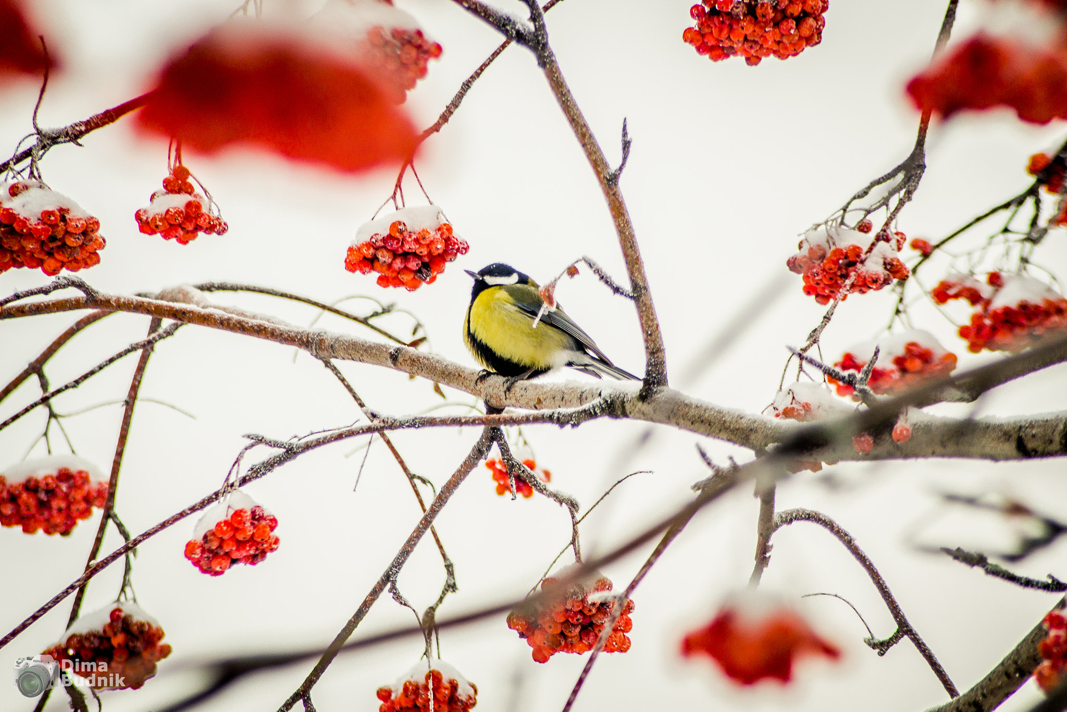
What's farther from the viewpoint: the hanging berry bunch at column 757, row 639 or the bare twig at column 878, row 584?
the bare twig

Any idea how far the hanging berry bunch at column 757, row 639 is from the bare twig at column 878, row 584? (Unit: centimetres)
approximately 18.5 centimeters

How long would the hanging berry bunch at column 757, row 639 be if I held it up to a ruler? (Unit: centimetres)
approximately 8.0 centimeters

